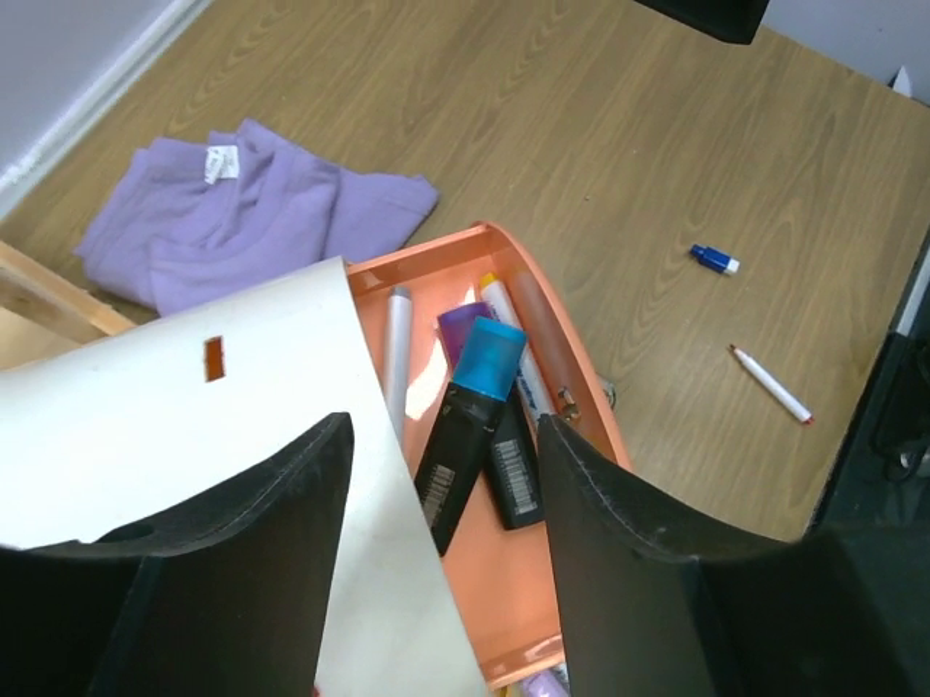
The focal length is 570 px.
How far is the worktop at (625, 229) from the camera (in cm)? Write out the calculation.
Actual size ~ 70.8 cm
Edges: (160, 58), (887, 326)
Size in pixels = sqrt((887 - 160)**2 + (326 - 58)**2) = 775 px
Distance from the camera = focal length * actual size / size in pixels = 570 * 70.8 / 775 = 52.1 cm
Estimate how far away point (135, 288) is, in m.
0.441
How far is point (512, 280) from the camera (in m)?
0.268
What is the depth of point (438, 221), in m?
0.500
